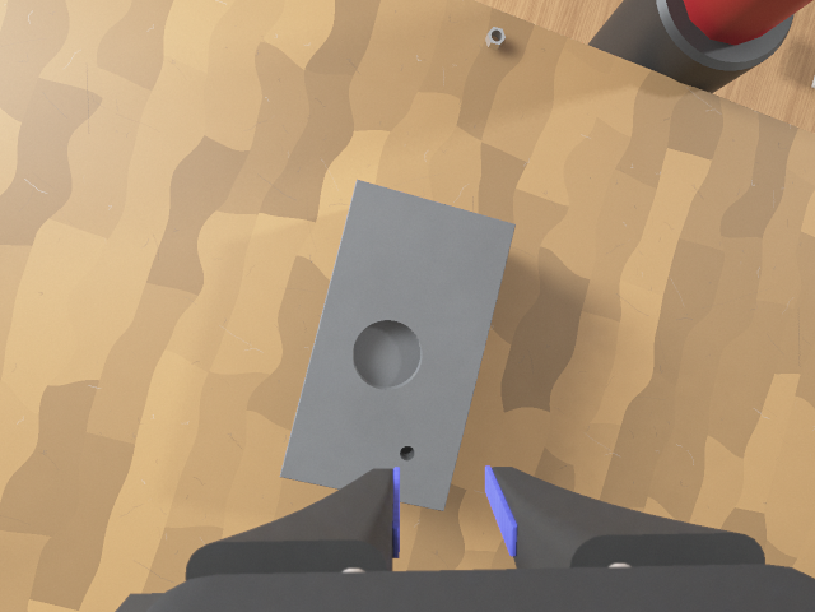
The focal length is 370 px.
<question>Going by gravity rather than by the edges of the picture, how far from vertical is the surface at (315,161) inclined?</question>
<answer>approximately 90 deg</answer>
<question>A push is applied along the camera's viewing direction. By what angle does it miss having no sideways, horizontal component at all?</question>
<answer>approximately 5 deg</answer>
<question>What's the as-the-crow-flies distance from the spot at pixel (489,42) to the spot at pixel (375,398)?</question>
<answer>approximately 8.4 inches</answer>
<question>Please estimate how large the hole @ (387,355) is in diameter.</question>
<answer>approximately 1.3 inches</answer>
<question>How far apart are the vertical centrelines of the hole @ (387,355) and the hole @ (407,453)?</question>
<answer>approximately 1.9 inches</answer>
